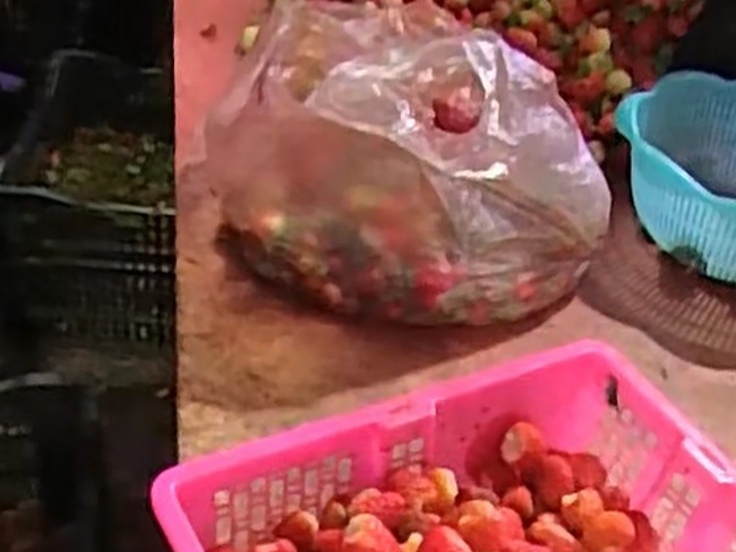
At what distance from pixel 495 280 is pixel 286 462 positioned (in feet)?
0.91

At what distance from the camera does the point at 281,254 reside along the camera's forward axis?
2.394 ft

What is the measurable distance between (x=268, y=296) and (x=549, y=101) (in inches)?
10.31

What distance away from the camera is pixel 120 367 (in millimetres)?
1258

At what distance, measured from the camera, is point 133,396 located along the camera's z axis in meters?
1.18

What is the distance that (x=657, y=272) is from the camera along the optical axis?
855 mm

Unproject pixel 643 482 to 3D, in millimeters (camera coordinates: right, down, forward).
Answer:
(156, 117, 575)

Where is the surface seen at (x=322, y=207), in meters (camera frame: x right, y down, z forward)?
(-0.034, -0.050, 0.753)

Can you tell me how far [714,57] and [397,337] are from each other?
614 mm

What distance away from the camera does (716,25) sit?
1105mm

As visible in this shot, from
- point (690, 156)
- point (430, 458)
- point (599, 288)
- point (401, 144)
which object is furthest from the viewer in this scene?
point (690, 156)

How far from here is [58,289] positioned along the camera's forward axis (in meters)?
1.21

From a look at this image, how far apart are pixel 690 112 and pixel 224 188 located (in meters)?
0.46

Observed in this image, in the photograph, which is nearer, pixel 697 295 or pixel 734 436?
pixel 734 436

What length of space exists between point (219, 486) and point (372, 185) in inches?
11.50

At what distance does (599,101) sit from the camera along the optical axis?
107.1 centimetres

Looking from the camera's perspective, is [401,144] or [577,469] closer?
[577,469]

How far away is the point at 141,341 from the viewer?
4.073 ft

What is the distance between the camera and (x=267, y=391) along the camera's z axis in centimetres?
66.0

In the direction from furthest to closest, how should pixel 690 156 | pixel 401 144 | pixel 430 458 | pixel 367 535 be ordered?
pixel 690 156
pixel 401 144
pixel 430 458
pixel 367 535

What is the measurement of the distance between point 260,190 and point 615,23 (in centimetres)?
53.2

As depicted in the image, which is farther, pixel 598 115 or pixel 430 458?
pixel 598 115

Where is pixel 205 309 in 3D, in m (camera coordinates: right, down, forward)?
(-0.116, 0.024, 0.712)
